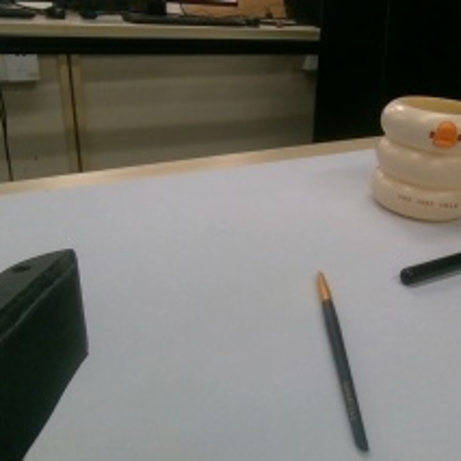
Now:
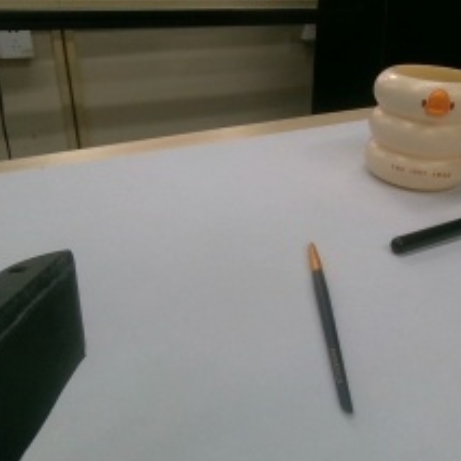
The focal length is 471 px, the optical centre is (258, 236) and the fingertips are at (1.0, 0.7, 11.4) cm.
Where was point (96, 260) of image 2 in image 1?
[100, 281]
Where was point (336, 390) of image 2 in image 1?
[350, 426]
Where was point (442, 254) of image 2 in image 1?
[452, 286]
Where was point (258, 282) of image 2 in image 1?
[266, 310]
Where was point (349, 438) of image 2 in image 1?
out of view
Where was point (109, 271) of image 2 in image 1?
[113, 294]
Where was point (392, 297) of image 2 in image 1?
[403, 329]
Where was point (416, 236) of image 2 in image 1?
[426, 267]
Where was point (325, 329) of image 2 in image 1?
[335, 361]
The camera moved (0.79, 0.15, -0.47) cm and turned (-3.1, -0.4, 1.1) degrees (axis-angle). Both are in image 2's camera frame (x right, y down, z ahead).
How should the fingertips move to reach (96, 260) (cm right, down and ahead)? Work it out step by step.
In image 1: (100, 281)
Lens distortion: small
Without the rotation = (100, 281) rotated by (3.1, 0.4, -1.1) degrees = (105, 258)
Disparity in x = 105 - 96 = 9 px, too small to triangulate
Depth by eye: about 31.4 cm
Right of the camera = (x - centre x) * depth / focal length = (96 - 258) * 31.4 / 471 = -10.8 cm
Down from the camera = (y - centre y) * depth / focal length = (260 - 236) * 31.4 / 471 = 1.6 cm
From the fingertips = (right, down, depth) - fingertips = (-10.8, 1.6, 31.4) - (1.0, 0.7, 11.4) = (-11.8, 0.9, 20.0) cm
Between the fingers? no
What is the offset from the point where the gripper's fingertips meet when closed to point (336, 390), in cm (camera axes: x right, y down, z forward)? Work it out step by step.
In image 1: (350, 426)
Lens distortion: small
Without the rotation = (350, 426) rotated by (3.1, 0.4, -1.1) degrees = (355, 395)
Disparity in x = 355 - 336 = 19 px
Pixels from centre = 355 - 258 = 97 px
Depth = (focal length * move right - pixels from centre * move ahead) / disparity = (471 * 0.79 - 97 * (-0.47)) / 19 = (372.09 - (-45.59)) / 19 = 417.68 / 19 = 22.0 cm
Right of the camera = (x - centre x) * depth / focal length = (336 - 258) * 22.0 / 471 = 3.6 cm
Down from the camera = (y - centre y) * depth / focal length = (390 - 236) * 22.0 / 471 = 7.2 cm
From the fingertips = (right, down, depth) - fingertips = (3.6, 7.2, 22.0) - (1.0, 0.7, 11.4) = (2.6, 6.5, 10.6) cm
Between the fingers? no
